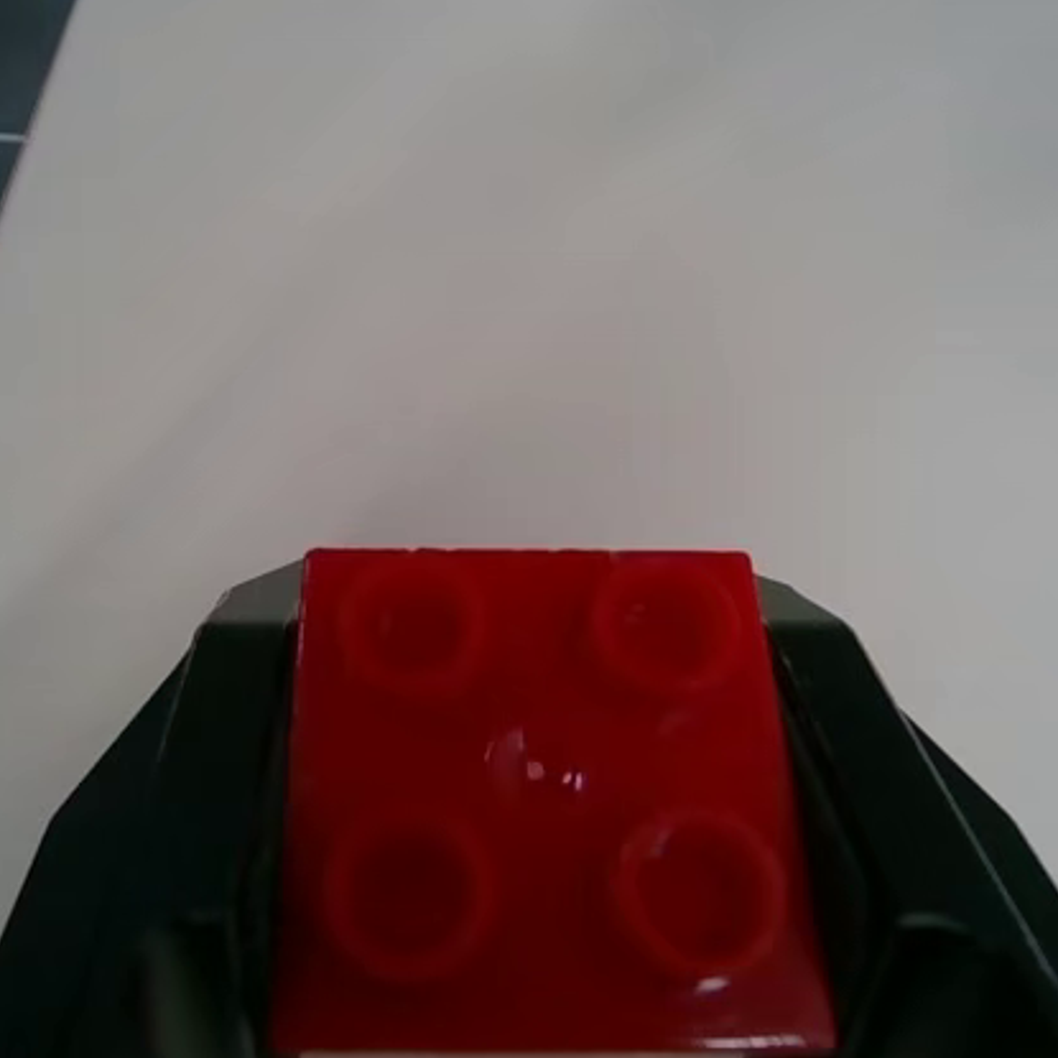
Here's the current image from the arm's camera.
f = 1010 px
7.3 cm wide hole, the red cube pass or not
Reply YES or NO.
YES.
